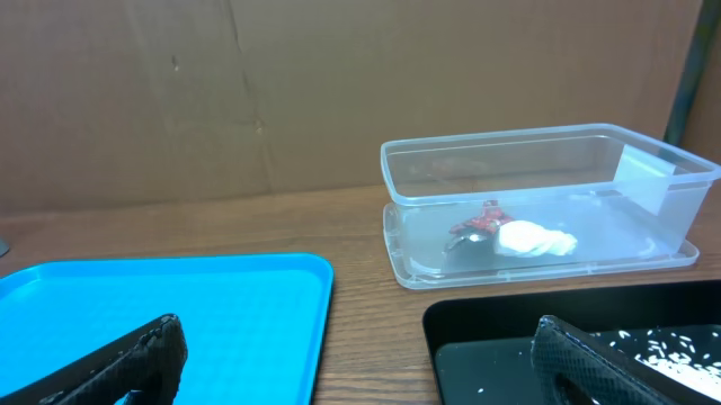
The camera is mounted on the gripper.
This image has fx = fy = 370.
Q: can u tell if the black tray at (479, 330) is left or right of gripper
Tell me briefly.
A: Right, as far as I can tell.
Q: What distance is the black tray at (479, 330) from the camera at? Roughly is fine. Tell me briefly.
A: That's 0.31 m.
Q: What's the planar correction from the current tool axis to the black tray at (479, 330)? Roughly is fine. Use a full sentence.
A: It's 0.10 m to the right and 0.16 m down in the gripper's frame.
